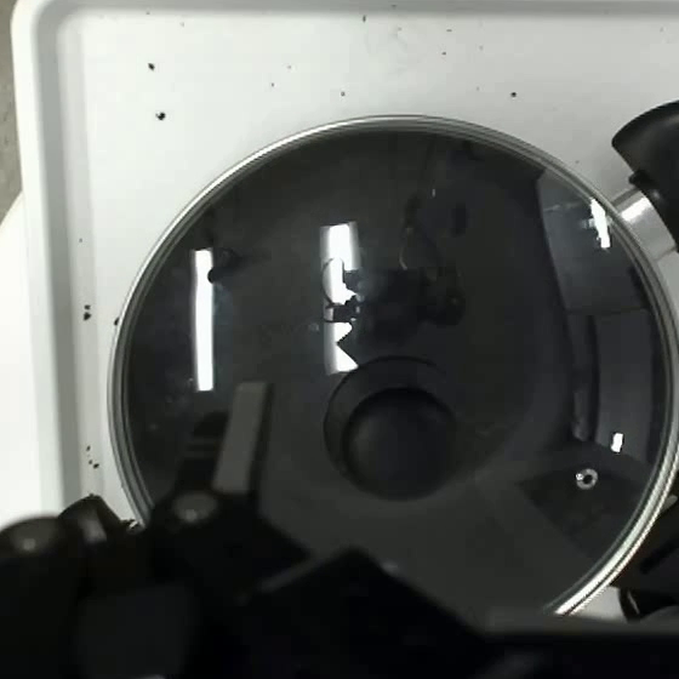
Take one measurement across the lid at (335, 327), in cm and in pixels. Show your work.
True size ≈ 24.1 cm
Edge pixels: (145, 269), (672, 431)
Size in pixels = √((672 − 145)² + (431 − 269)²) = 551 px
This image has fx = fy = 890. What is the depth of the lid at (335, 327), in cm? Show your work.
Distance = focal length × true size / size in pixels = 890 × 24.1 / 551 = 38.9 cm
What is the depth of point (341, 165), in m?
0.378
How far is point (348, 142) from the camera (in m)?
0.373
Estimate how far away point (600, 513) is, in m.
0.406
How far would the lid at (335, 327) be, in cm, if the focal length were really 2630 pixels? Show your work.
Distance = focal length × true size / size in pixels = 2630 × 24.1 / 551 = 115.0 cm
